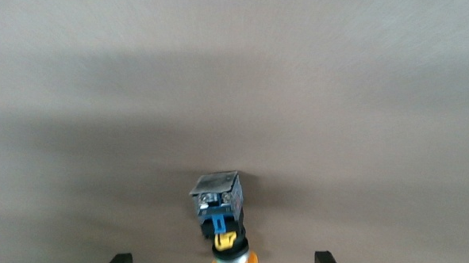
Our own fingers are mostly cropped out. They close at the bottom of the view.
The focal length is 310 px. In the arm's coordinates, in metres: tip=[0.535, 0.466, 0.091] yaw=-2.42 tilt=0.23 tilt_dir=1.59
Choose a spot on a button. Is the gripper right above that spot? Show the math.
Button: pixel (224, 226)
Spot straight below the gripper: (247, 184)
Offset right in the image ~ -0.011 m
Offset up in the image ~ -0.014 m
Image right, in the arm's axes = (cos(yaw), sin(yaw)) = (cos(-2.42), sin(-2.42)) = (-0.751, -0.661)
Image up, in the arm's axes = (-sin(yaw), cos(yaw)) = (0.661, -0.751)
Move = offset right * image right + offset up * image up = -0.011 * (-0.751, -0.661) + (-0.014) * (0.661, -0.751) = (-0.001, 0.018) m
Target = tip + move = (0.535, 0.466) + (-0.001, 0.018) = (0.534, 0.484) m
Distance to move = sqrt((-0.001)**2 + 0.018**2) = 0.018 m
Lined up (within 0.02 m)? 0.018 < 0.02, so yes
